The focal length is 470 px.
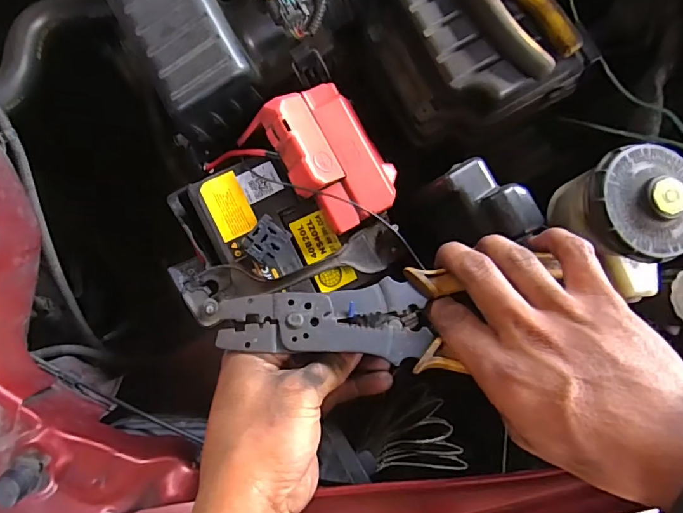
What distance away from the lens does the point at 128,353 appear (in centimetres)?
63.3

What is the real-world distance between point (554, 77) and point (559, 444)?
272 mm

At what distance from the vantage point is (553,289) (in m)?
0.26

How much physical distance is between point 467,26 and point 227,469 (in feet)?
1.03

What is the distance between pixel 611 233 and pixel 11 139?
1.510ft

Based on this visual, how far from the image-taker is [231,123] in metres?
0.41

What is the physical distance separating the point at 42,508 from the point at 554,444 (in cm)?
30.9

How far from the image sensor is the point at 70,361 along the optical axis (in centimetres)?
43.7

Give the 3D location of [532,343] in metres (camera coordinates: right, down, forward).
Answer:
(0.094, 0.043, 0.246)

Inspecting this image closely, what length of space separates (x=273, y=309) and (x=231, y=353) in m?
0.04

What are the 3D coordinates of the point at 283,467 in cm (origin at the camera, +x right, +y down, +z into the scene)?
(-3.1, 10.7, 24.0)

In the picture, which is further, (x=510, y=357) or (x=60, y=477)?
(x=60, y=477)

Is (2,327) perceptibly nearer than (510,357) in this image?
No

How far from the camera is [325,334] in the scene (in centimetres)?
28.4

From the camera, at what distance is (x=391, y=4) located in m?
0.35

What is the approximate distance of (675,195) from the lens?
288 millimetres

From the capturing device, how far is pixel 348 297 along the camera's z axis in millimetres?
298

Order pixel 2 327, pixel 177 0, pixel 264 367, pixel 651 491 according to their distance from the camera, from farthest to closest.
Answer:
pixel 177 0 > pixel 2 327 > pixel 264 367 > pixel 651 491

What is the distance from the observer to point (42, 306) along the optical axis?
0.46 metres

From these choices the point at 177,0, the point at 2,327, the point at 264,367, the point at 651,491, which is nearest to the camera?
the point at 651,491

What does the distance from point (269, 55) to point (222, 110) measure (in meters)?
0.06

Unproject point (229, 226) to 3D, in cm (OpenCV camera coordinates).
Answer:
(-9.1, -2.4, 36.5)

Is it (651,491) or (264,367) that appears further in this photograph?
(264,367)
